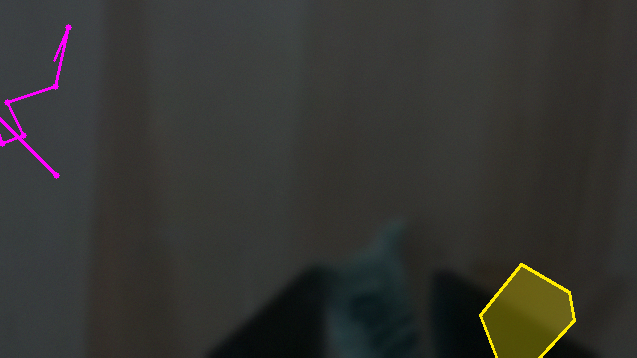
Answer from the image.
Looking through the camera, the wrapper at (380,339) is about eleven centimetres away.
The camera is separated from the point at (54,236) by twelve centimetres.
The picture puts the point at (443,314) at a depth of nine centimetres.
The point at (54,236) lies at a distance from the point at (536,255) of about eleven centimetres.
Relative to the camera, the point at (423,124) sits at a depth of twelve centimetres.
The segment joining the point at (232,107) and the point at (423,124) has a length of four centimetres.
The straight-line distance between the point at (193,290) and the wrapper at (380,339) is five centimetres.
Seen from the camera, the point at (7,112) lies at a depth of twelve centimetres.
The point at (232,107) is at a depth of twelve centimetres.
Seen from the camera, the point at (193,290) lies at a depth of twelve centimetres.
